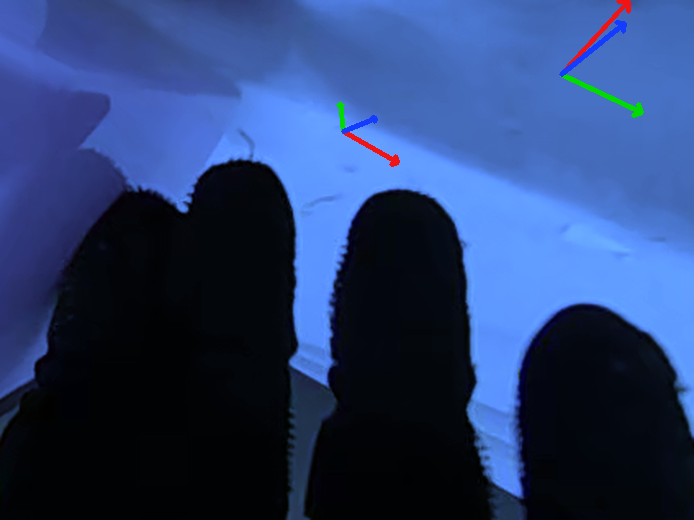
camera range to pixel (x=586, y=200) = 17.9 cm
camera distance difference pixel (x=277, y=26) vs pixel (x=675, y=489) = 6.3 cm
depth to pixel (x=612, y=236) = 18.5 cm
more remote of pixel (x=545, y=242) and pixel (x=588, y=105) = pixel (x=545, y=242)
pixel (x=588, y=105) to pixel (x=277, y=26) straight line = 6.0 cm
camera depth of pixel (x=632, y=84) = 14.2 cm
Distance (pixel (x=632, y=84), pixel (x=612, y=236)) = 4.8 cm
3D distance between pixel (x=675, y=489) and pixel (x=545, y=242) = 9.2 cm
